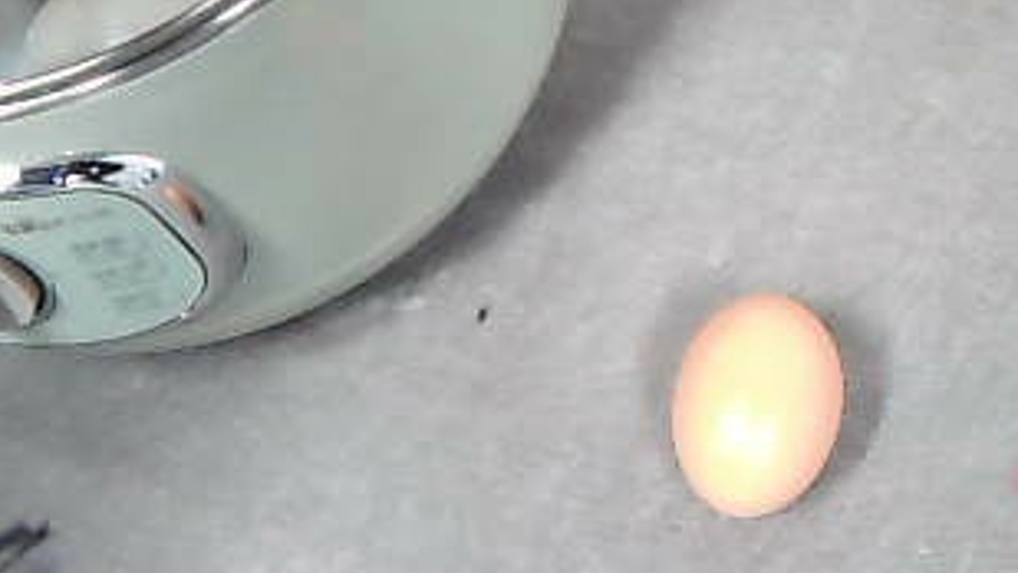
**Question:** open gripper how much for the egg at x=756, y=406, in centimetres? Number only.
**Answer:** 4.4

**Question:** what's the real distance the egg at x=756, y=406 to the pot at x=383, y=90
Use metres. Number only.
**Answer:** 0.120

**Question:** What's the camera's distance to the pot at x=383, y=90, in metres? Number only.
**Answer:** 0.364

